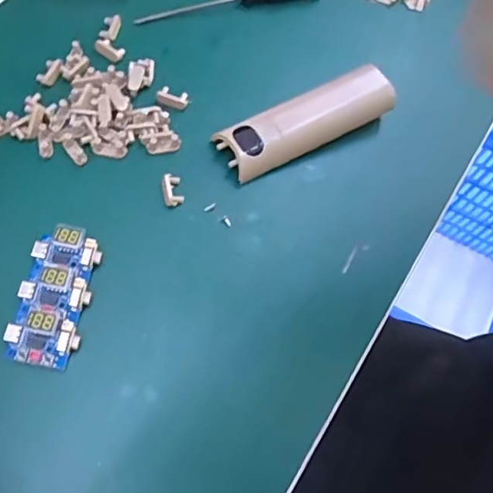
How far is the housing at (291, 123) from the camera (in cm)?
29.0
